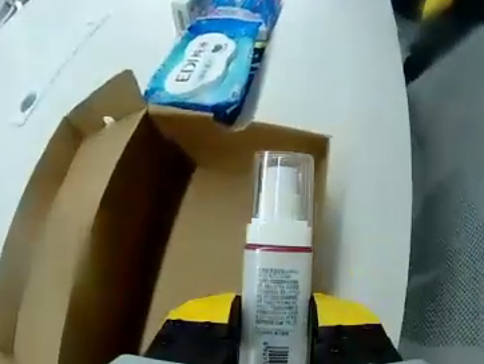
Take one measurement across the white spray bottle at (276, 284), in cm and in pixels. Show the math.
Real size ≈ 2.6 cm
Edge pixels: (242, 283), (311, 286)
Apparent size = √((311 − 242)² + (286 − 283)²) = 69 px
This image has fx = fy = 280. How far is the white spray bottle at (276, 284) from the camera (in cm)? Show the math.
Depth = focal length × real size / apparent size = 280 × 2.6 / 69 = 10.6 cm
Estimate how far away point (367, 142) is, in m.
0.315
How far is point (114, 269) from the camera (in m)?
0.190
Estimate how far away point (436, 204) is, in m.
0.293
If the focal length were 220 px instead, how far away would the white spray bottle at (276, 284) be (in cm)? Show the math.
Depth = focal length × real size / apparent size = 220 × 2.6 / 69 = 8.3 cm
